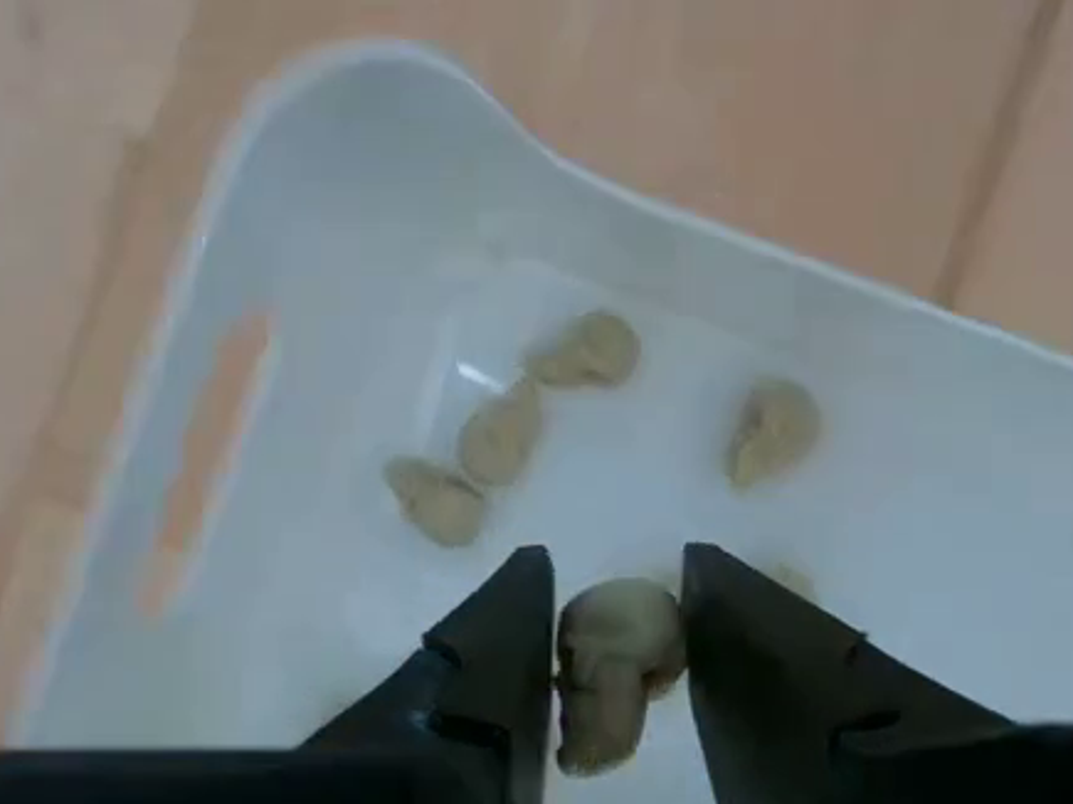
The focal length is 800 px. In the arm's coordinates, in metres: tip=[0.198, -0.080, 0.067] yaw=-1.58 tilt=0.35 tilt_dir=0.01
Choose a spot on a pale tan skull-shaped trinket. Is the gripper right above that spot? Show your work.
Pale tan skull-shaped trinket: pixel (612, 672)
Spot straight below the gripper: (598, 590)
Offset right in the image: about 0.000 m
Offset up in the image: about -0.006 m
Image right, in the arm's axes = (cos(yaw), sin(yaw)) = (cos(-1.58), sin(-1.58)) = (-0.009, -1.000)
Image up, in the arm's axes = (-sin(yaw), cos(yaw)) = (1.000, -0.009)
Move = offset right * image right + offset up * image up = 0.000 * (-0.009, -1.000) + (-0.006) * (1.000, -0.009) = (-0.006, 0.000) m
New position = tip + move = (0.198, -0.080) + (-0.006, 0.000) = (0.192, -0.080) m
Distance to move = sqrt((-0.006)^2 + 0.000^2) = 0.006 m
Lined up (within 0.02 m)? 0.006 < 0.02, so yes
